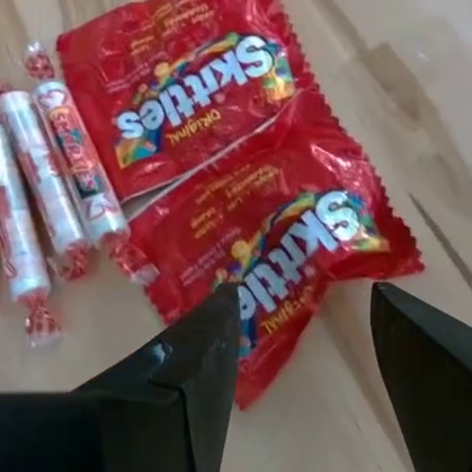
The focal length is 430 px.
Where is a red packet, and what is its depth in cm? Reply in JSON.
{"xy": [186, 70], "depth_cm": 14.4}
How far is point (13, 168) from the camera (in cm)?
14.6
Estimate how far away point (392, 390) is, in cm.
9.6
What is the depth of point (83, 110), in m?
0.15
